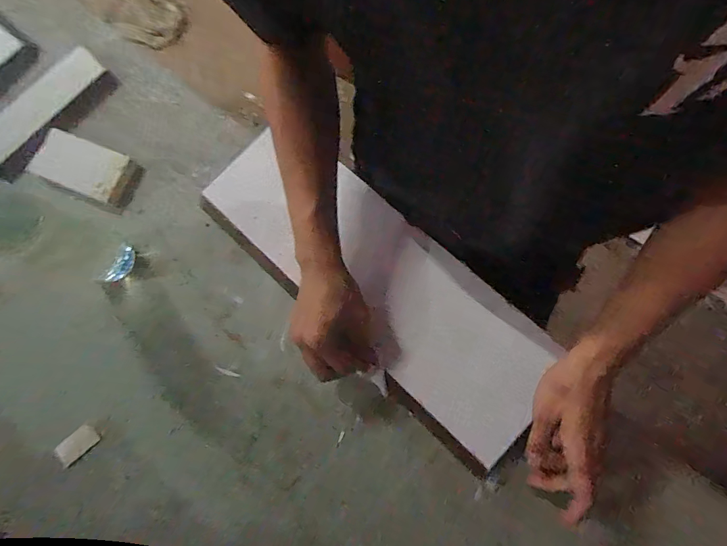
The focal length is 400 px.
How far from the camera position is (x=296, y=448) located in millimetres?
456

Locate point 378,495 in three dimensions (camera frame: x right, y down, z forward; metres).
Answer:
(0.017, 0.250, 0.450)

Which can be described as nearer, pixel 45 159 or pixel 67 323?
pixel 67 323

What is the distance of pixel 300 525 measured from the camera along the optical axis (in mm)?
439

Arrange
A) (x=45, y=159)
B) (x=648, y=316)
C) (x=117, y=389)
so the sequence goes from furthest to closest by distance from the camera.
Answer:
(x=45, y=159) > (x=117, y=389) > (x=648, y=316)

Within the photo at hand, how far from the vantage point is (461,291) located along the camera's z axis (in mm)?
436

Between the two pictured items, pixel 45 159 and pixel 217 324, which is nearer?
pixel 217 324

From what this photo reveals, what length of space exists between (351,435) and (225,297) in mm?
227

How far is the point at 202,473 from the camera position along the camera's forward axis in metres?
0.439

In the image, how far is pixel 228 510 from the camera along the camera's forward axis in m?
0.434

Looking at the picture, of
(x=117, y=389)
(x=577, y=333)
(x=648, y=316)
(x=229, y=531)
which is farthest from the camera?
(x=117, y=389)

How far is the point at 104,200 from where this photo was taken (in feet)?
1.714

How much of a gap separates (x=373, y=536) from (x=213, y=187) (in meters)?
0.449

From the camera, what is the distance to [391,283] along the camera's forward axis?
0.460 meters

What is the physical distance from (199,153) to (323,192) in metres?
0.264

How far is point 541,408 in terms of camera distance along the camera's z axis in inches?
14.74

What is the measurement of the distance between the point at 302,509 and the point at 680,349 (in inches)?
15.62

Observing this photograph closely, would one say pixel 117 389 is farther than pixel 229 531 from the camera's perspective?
Yes

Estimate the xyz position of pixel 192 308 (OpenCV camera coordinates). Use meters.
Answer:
(-0.214, 0.044, 0.501)

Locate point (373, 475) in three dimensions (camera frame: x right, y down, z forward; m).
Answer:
(0.011, 0.230, 0.455)

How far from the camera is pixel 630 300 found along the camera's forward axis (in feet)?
1.137

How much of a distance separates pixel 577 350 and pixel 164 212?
51.4 centimetres

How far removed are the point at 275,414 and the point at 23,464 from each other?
28.8 cm
